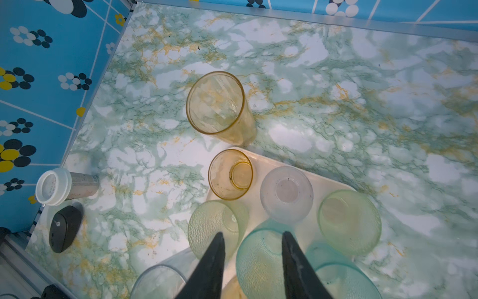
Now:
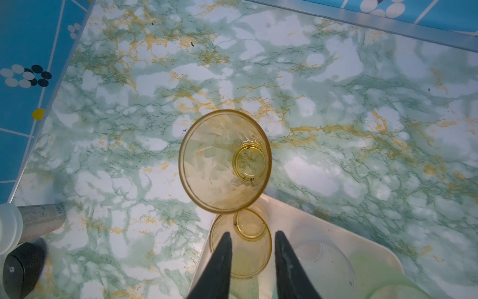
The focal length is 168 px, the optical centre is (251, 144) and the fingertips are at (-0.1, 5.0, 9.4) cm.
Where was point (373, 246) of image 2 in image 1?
[338, 186]
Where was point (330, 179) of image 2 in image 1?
[305, 139]
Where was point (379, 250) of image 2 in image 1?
[343, 189]
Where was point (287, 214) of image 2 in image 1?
[271, 167]
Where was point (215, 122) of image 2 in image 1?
[210, 82]
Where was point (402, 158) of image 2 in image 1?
[361, 118]
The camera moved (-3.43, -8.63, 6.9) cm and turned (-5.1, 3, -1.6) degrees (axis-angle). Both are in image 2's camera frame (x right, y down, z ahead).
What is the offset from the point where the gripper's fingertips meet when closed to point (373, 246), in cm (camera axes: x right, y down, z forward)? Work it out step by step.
In image 1: (338, 186)
Lens distortion: small
Corrected for the turn = (338, 186) rotated by (5.1, -3, 1.6) degrees = (325, 172)
Disparity in y = 172 − 246 = -74 px
Pixels from centre = 172 − 144 = 28 px
Depth = (focal length × move down − pixels from centre × move ahead) / disparity = (168 × (-8.63) − 28 × 6.9) / (-74) = (-1449.84 − 193.2) / (-74) = -1643.04 / (-74) = 22.2 cm
Right of the camera ≈ 16.0 cm
Down from the camera ≈ 12.7 cm
From the fingertips = (right, down, depth) − fingertips = (16.0, 12.7, 22.2) − (-0.1, 5.0, 9.4) = (16.1, 7.7, 12.8) cm
Between the fingers? no
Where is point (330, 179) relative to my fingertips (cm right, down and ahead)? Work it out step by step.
In image 1: (305, 139)
Lens distortion: small
Corrected for the turn = (305, 139) rotated by (5.1, -3, 1.6) degrees = (296, 126)
Disparity in y = 126 − 179 = -53 px
Pixels from centre = 126 − 144 = -18 px
Depth = (focal length × move down − pixels from centre × move ahead) / disparity = (168 × (-8.63) − (-18) × 6.9) / (-53) = (-1449.84 − (-124.2)) / (-53) = -1325.64 / (-53) = 25.0 cm
Right of the camera ≈ 11.7 cm
Down from the camera ≈ 4.9 cm
From the fingertips = (right, down, depth) − fingertips = (11.7, 4.9, 25.0) − (-0.1, 5.0, 9.4) = (11.8, -0.1, 15.6) cm
Between the fingers? no
